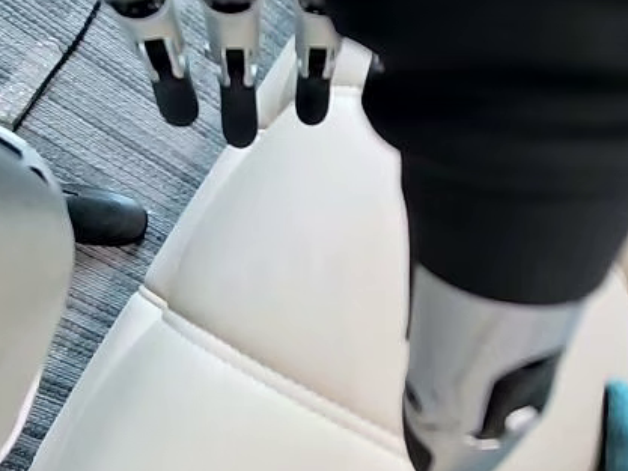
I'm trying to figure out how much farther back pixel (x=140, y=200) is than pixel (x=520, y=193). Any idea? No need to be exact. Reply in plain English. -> 51 cm behind.
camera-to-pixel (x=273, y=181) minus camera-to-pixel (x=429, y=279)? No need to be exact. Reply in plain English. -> Pixel (x=273, y=181) sits 23 cm further back.
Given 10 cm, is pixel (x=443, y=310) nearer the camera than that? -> yep
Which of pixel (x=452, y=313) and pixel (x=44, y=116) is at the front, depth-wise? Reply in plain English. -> Looks like pixel (x=452, y=313).
